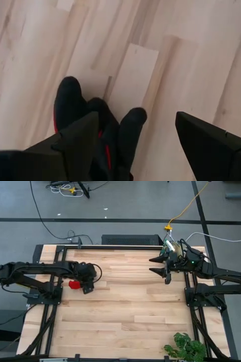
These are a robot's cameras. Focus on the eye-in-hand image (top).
gripper centering move for the glove at (130, 131): Left: 0.3 cm, then down: 3.9 cm.
TCP approach distance the glove at (130, 131): 4.5 cm.
